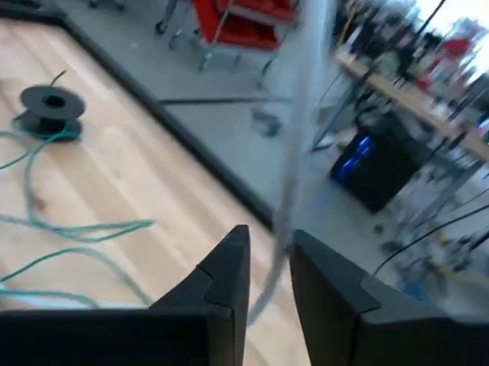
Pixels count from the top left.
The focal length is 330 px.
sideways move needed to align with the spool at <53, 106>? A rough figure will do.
Left: 234 mm.
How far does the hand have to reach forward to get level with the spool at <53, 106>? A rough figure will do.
About 303 mm.
